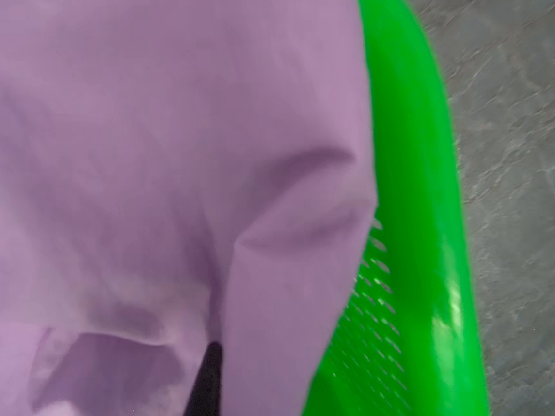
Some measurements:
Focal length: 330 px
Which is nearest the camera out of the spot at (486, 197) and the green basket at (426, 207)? the green basket at (426, 207)
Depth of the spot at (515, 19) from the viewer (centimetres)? approximately 21.6 centimetres
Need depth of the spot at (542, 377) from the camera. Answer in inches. approximately 10.2 inches
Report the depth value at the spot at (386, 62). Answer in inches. approximately 3.2 inches
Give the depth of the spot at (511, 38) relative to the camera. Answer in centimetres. approximately 21.8 centimetres
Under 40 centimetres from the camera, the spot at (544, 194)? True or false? true
